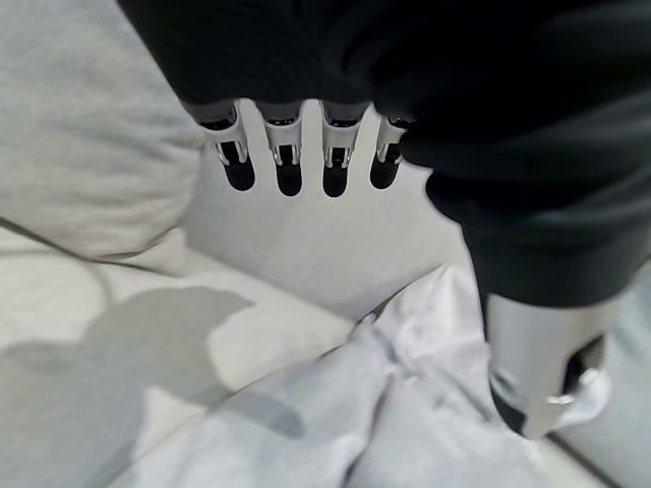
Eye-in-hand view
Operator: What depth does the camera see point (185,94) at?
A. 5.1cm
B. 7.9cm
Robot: B.
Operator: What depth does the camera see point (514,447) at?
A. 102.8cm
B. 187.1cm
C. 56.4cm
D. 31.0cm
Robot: D.
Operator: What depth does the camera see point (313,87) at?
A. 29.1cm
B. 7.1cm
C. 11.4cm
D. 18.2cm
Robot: B.
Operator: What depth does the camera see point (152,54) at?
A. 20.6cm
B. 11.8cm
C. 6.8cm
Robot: C.
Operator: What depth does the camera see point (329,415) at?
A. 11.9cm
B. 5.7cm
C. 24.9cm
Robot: C.
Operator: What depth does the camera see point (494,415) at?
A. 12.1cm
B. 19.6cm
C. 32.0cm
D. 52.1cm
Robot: C.
